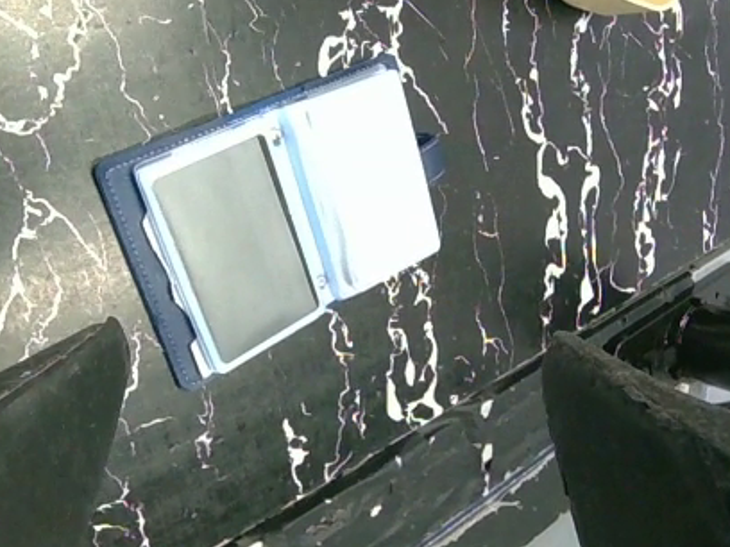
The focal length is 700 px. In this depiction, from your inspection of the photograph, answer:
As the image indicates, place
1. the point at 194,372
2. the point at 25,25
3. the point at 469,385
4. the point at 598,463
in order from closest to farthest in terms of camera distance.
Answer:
1. the point at 598,463
2. the point at 25,25
3. the point at 194,372
4. the point at 469,385

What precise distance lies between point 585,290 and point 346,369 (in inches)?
8.14

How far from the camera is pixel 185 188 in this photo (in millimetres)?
274

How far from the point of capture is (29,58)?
24.0 centimetres

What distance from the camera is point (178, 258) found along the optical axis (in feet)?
0.907

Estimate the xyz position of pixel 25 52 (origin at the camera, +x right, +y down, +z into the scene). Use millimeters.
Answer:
(-119, -78, 238)

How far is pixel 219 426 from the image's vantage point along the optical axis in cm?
31.4

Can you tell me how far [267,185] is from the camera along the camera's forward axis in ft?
0.971

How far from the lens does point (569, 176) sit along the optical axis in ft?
1.477

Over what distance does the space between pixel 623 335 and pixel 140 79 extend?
0.390 meters

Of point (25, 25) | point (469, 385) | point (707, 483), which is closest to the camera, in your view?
point (707, 483)

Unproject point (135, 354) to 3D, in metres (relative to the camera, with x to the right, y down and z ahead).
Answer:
(-0.094, 0.033, 0.283)

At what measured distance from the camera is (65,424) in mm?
115

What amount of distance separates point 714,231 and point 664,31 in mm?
184

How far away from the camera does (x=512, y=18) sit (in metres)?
0.394

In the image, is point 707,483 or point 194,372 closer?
point 707,483

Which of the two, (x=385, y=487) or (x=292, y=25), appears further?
(x=385, y=487)

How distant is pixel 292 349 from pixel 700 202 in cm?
39.4

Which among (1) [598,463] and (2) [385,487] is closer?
(1) [598,463]

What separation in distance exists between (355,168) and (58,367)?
0.221 meters

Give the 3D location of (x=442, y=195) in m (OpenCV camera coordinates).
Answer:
(0.042, -0.042, 0.381)

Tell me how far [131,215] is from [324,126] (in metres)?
0.093

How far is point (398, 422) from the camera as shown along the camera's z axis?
38.7 centimetres
